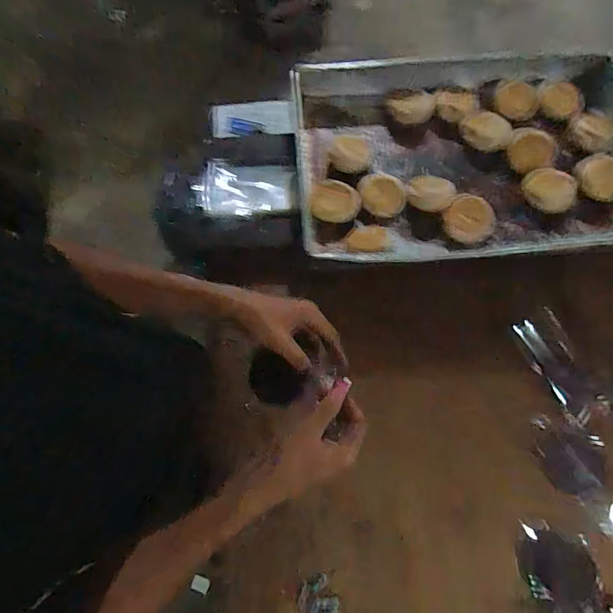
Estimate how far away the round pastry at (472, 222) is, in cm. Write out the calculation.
Edge pixels: (442, 218), (496, 218)
Actual size ≈ 9.5 cm
Size in the image = 496 - 442 = 54 px
Focal length ≈ 390 px
Depth = focal length × actual size / size in the image = 390 × 9.5 / 54 = 68.6 cm
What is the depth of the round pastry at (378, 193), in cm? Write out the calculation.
Edge pixels: (358, 192), (406, 192)
Actual size ≈ 8.6 cm
Size in the image = 406 - 358 = 48 px
Depth = focal length × actual size / size in the image = 390 × 8.6 / 48 = 69.9 cm
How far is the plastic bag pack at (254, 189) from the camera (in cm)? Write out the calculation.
Edge pixels: (200, 188), (295, 194)
Actual size ≈ 18.0 cm
Size in the image = √((295 - 200)² + (194 - 188)²) = 95 px
Depth = focal length × actual size / size in the image = 390 × 18.0 / 95 = 73.9 cm
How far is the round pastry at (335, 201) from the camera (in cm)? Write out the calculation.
Edge pixels: (310, 201), (360, 201)
Actual size ≈ 9.1 cm
Size in the image = 360 - 310 = 50 px
Depth = focal length × actual size / size in the image = 390 × 9.1 / 50 = 71.0 cm
